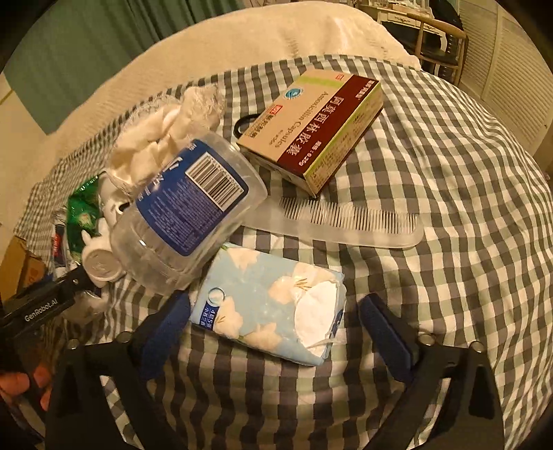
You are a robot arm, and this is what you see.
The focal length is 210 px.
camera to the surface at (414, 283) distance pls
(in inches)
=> approximately 3.8 inches
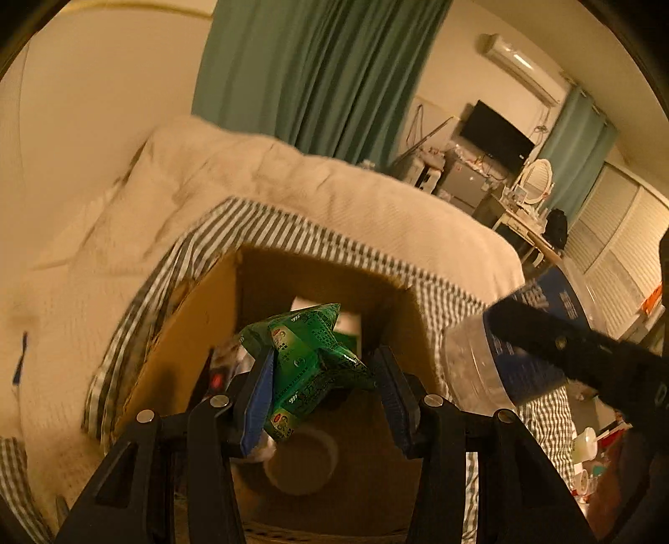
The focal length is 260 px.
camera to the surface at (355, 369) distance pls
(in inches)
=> approximately 4.5 inches
